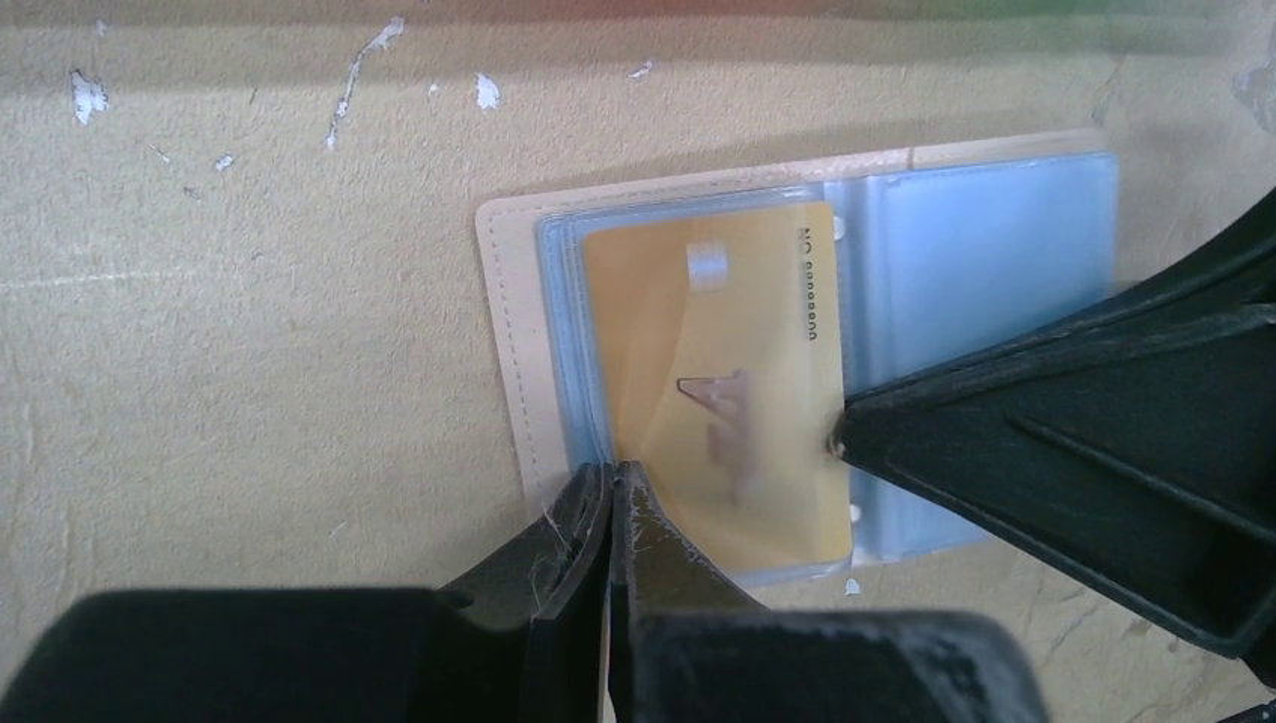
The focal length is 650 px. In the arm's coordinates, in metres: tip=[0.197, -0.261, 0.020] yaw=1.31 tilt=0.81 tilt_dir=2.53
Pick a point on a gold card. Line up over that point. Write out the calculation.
Gold card: at (707, 392)
Where the gripper would land: (601, 467)
Offset right in the picture ≈ 0.020 m
Offset up in the picture ≈ 0.020 m
Picture right, in the arm's axes = (cos(yaw), sin(yaw)) = (cos(1.31), sin(1.31)) = (0.258, 0.966)
Picture up, in the arm's axes = (-sin(yaw), cos(yaw)) = (-0.966, 0.258)
Move = offset right × picture right + offset up × picture up = 0.020 × (0.258, 0.966) + 0.020 × (-0.966, 0.258) = (-0.014, 0.024) m
New position = tip + move = (0.197, -0.261) + (-0.014, 0.024) = (0.183, -0.237) m
Distance to move = √((-0.014)² + 0.024²) = 0.028 m
Lined up before moving (within 0.02 m)? 0.028 ≥ 0.02, so no
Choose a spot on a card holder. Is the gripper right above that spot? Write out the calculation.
Card holder: at (510, 347)
Where the gripper would land: (601, 467)
Offset right in the picture ≈ -0.021 m
Offset up in the picture ≈ 0.029 m
Picture right, in the arm's axes = (cos(yaw), sin(yaw)) = (cos(1.31), sin(1.31)) = (0.258, 0.966)
Picture up, in the arm's axes = (-sin(yaw), cos(yaw)) = (-0.966, 0.258)
Move = offset right × picture right + offset up × picture up = -0.021 × (0.258, 0.966) + 0.029 × (-0.966, 0.258) = (-0.033, -0.013) m
New position = tip + move = (0.197, -0.261) + (-0.033, -0.013) = (0.164, -0.274) m
Distance to move = √((-0.033)² + (-0.013)²) = 0.035 m
Lined up (within 0.02 m)? 0.035 ≥ 0.02, so no
